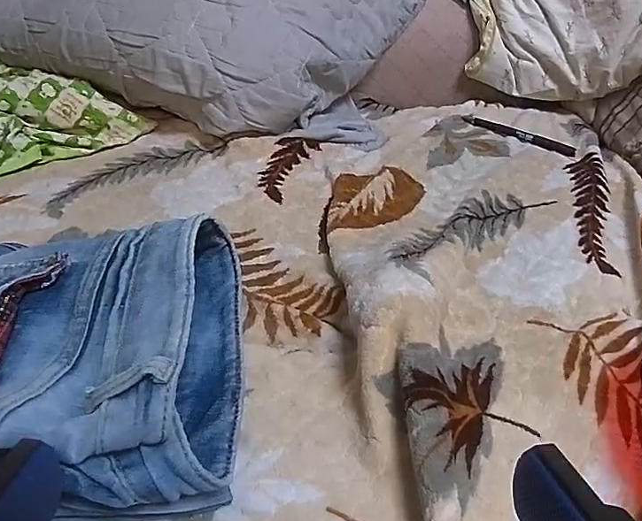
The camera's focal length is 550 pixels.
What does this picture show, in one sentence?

It shows folded blue denim and a dark pen or marker on a leaf-patterned blanket, with pillows and fabrics behind them and dark gripper tips at the bottom edge.

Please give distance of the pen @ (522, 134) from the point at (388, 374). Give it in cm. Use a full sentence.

The actual distance between the pen @ (522, 134) and the point at (388, 374) is close to 46.3 cm.

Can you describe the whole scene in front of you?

I see a bed or similar soft surface covered with a beige blanket patterned with brown, grey and white leaves. Folded blue denim lies on the left, and a dark pen or marker lies toward the upper right. Along the back are a grey quilted pillow or cushion, a green and white patterned cloth, and other pale fabrics.

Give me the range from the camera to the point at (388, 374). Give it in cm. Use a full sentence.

The depth of the point at (388, 374) is 30.9 cm.

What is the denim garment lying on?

It is lying on a beige blanket with a leaf pattern.

